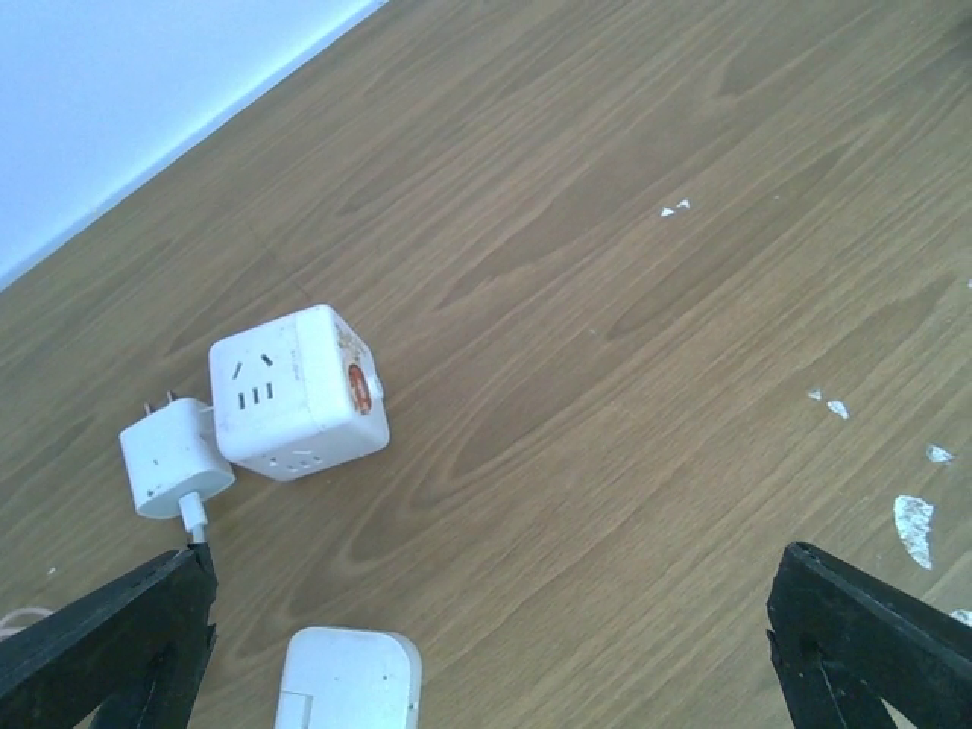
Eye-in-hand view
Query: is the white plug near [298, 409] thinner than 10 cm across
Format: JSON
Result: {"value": true}
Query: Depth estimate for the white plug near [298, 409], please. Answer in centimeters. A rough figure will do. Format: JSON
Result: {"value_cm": 24}
